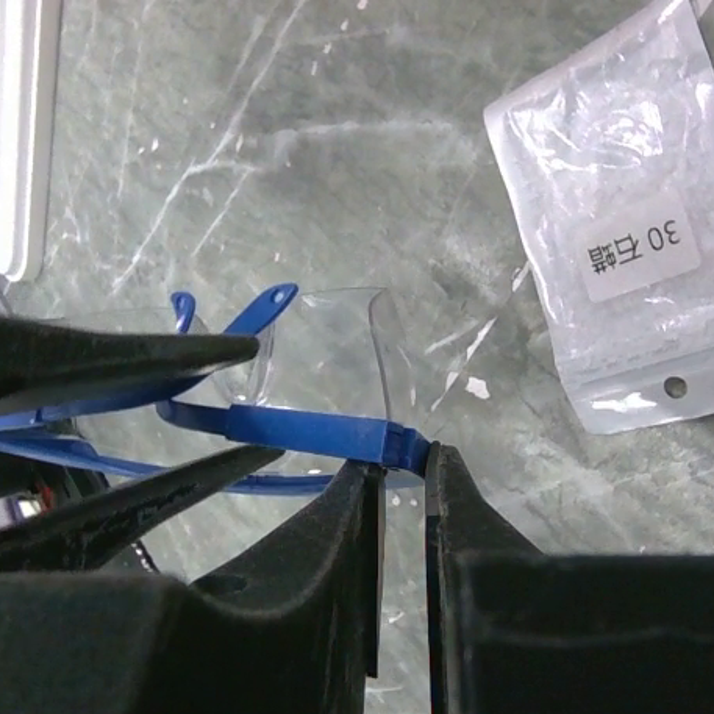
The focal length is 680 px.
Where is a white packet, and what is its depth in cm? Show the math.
Location: (610, 133)
Edges: (582, 50), (696, 415)
Size in the image = √((696 − 582)² + (415 − 50)²) = 382 px
True size ≈ 9.6 cm
Depth = focal length × true size / size in the image = 680 × 9.6 / 382 = 17.1 cm
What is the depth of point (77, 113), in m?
0.36
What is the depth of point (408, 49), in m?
0.21
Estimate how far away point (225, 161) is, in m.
0.28
